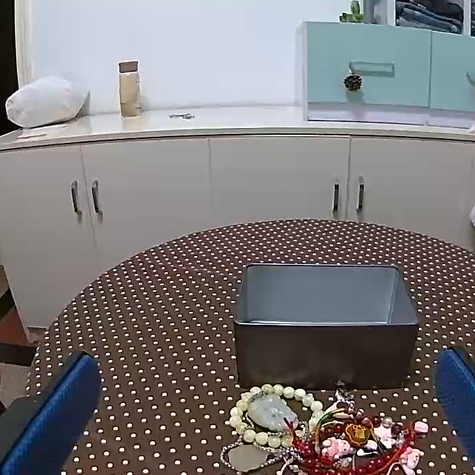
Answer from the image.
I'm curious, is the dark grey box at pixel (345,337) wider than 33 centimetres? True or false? False
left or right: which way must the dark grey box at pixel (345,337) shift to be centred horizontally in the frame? Left
